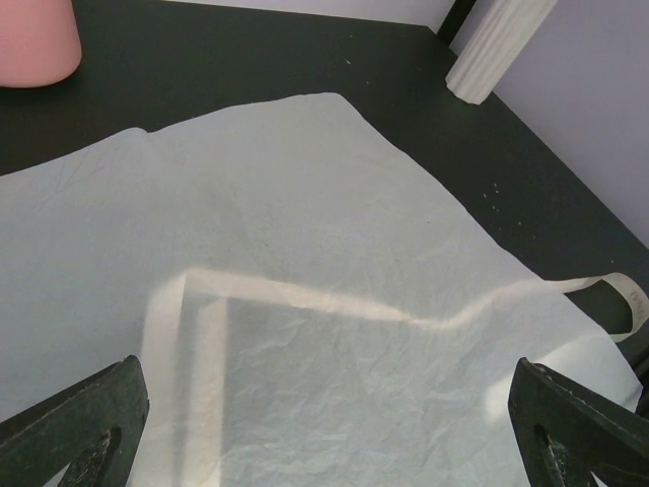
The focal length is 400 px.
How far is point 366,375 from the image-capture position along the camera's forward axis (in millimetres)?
333

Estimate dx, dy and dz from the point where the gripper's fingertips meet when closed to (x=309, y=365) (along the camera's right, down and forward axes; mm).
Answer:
(-14, 63, 226)

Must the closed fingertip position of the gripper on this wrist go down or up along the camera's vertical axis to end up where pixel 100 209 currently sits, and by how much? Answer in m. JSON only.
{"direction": "up", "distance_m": 0.065}

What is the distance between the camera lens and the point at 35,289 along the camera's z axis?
28.3 centimetres

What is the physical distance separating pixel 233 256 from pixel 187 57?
1.014 ft

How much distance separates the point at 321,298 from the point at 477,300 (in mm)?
173

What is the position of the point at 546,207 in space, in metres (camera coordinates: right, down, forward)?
(0.329, -0.060, 0.592)

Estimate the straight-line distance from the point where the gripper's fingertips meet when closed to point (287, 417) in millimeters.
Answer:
220

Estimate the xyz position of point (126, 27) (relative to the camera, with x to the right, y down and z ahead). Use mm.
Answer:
(-254, -278, 499)

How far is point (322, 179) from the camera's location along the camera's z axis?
1.488 ft

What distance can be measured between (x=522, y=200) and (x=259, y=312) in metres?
0.442

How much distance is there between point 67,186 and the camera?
33.6 centimetres

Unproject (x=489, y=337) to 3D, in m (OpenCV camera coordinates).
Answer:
(0.162, 0.090, 0.394)

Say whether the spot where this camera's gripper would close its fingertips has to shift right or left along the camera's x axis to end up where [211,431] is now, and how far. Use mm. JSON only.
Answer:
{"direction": "left", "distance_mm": 79}

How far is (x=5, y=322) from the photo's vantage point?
0.265 meters

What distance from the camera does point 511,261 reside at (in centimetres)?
47.3

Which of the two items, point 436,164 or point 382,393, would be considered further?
point 436,164

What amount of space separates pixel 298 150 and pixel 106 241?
0.235 metres

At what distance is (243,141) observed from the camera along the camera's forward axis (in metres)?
0.444

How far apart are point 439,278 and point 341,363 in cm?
15.4

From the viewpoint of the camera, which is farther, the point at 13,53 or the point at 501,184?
the point at 501,184

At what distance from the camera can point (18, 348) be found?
25.9 centimetres

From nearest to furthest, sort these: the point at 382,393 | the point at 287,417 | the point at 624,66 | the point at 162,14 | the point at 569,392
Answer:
the point at 569,392, the point at 287,417, the point at 382,393, the point at 162,14, the point at 624,66

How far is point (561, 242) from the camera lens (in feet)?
1.802

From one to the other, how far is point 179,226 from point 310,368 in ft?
0.548

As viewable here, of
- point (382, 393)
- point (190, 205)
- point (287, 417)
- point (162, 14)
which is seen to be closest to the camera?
point (287, 417)
